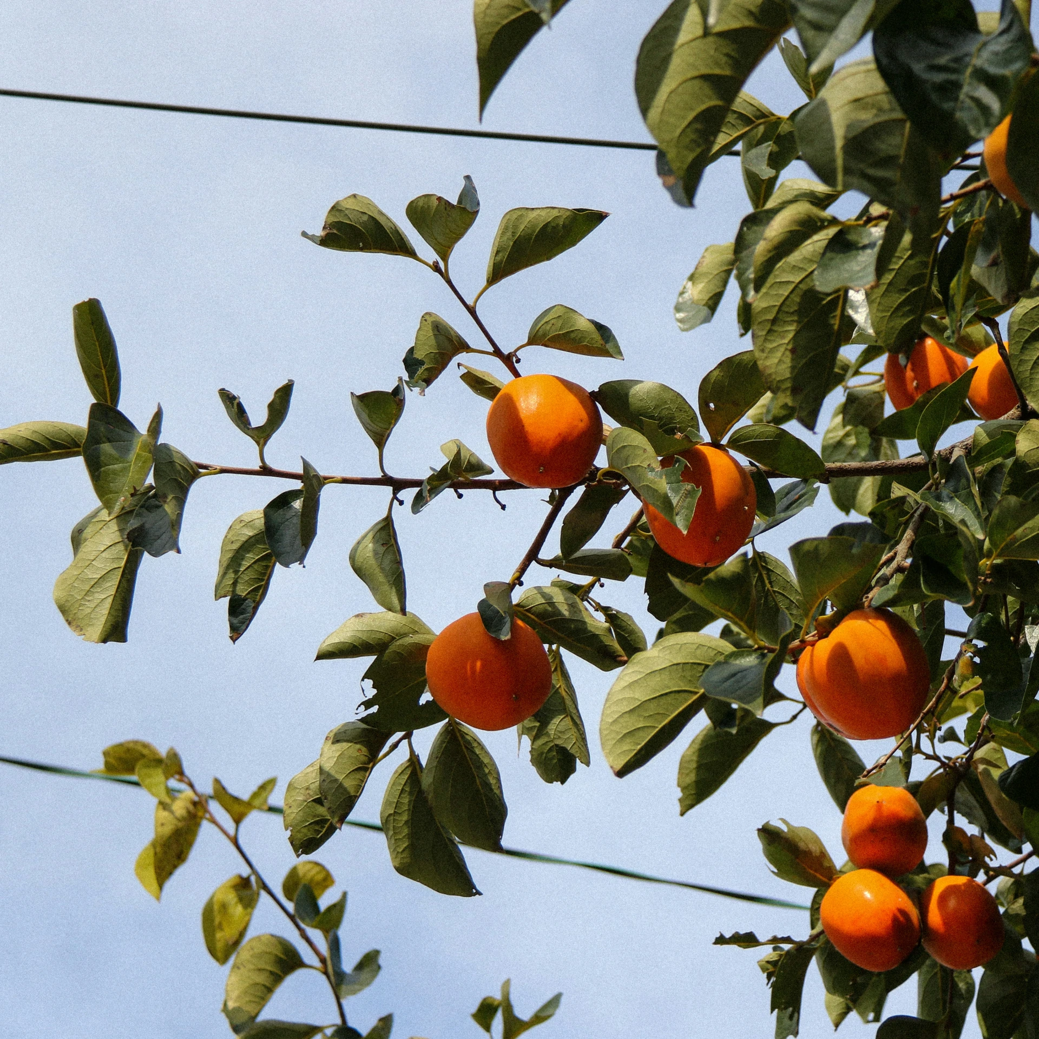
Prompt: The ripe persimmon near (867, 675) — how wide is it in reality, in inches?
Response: 2.6

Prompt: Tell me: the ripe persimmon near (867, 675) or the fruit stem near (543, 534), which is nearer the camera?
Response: ripe persimmon

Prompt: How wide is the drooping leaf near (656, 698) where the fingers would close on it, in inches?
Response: 1.8

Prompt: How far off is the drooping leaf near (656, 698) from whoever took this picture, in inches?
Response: 33.7

